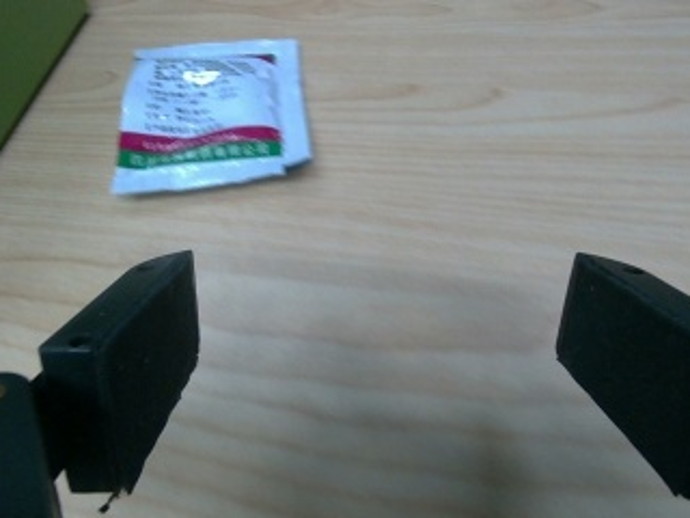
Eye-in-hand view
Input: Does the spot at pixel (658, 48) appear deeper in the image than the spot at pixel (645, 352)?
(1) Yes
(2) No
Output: 1
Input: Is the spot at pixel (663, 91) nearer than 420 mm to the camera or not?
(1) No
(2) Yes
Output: 2
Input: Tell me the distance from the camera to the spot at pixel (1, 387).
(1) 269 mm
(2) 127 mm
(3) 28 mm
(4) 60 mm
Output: 4
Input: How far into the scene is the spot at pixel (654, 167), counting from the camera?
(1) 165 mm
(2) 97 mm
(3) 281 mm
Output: 1
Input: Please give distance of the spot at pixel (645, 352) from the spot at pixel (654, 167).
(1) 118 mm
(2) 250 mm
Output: 1
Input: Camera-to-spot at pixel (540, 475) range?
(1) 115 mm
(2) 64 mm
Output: 1
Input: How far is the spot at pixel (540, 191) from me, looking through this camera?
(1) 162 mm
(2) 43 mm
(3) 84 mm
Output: 1
